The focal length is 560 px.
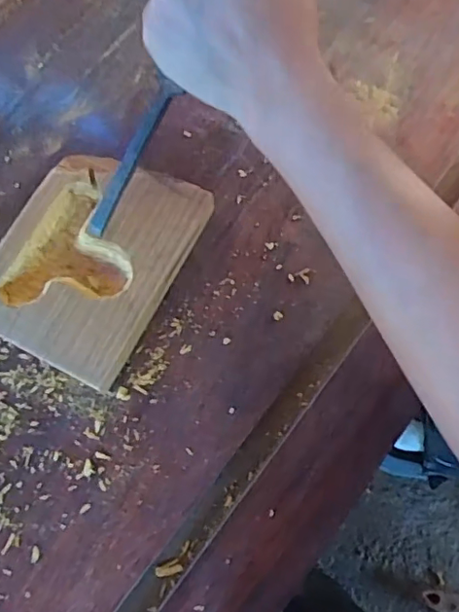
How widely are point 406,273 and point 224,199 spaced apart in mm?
187

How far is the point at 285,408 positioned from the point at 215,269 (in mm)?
102

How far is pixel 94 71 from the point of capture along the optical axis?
16.52 inches

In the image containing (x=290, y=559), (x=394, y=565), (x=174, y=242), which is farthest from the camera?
(x=394, y=565)

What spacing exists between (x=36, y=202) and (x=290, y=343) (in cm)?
18.9

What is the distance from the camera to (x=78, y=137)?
40.6 cm

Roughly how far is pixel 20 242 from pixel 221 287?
0.437 ft

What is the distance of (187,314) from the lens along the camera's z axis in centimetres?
36.5

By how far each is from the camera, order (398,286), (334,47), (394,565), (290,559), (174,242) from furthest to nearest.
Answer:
1. (394,565)
2. (334,47)
3. (174,242)
4. (290,559)
5. (398,286)

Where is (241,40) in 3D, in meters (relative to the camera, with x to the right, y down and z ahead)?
(0.006, -0.126, 0.268)

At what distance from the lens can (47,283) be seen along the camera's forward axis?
1.147 ft

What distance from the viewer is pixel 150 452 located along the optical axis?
33.8 cm

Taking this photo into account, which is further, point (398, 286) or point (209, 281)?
point (209, 281)

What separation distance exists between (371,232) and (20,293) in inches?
9.07

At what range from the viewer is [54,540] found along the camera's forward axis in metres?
0.325

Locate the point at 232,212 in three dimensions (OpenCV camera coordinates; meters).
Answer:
(0.002, -0.064, 0.387)

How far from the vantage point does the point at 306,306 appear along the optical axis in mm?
366

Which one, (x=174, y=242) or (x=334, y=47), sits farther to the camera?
(x=334, y=47)

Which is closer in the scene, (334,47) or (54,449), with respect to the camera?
(54,449)

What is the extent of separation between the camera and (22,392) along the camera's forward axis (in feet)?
1.147

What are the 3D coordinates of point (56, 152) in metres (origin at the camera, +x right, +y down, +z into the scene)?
(-0.124, -0.110, 0.401)

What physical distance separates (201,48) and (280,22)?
0.132 feet

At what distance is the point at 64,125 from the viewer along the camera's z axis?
40.8 centimetres
